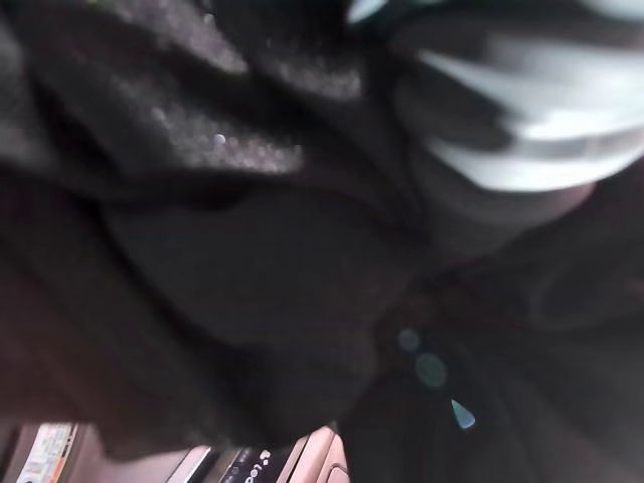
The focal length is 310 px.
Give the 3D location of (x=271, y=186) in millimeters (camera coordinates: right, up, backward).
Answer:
(-12, 15, -67)

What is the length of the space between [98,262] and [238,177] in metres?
0.037

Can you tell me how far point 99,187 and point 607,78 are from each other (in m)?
0.093

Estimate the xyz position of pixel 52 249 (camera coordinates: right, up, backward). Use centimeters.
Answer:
(-5.8, 0.2, -6.6)

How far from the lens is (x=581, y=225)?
0.074m

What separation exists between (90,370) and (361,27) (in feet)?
0.300

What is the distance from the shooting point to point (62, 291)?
0.224 ft

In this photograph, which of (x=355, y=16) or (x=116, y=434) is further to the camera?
(x=116, y=434)

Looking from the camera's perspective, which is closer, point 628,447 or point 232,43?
point 232,43

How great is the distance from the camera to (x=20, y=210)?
6.3 cm

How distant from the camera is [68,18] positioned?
5.2 centimetres

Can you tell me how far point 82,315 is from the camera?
0.229ft

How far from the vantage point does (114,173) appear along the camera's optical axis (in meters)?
0.064

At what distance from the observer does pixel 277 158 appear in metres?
0.065

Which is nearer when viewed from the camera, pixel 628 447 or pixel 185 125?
pixel 185 125

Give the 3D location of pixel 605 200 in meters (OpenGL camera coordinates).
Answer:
(0.062, 0.013, -0.071)

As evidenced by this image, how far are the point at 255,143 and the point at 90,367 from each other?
6.3 centimetres

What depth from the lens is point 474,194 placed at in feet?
0.217

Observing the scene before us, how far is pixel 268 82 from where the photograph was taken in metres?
0.062

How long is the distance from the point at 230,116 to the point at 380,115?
3.0 cm
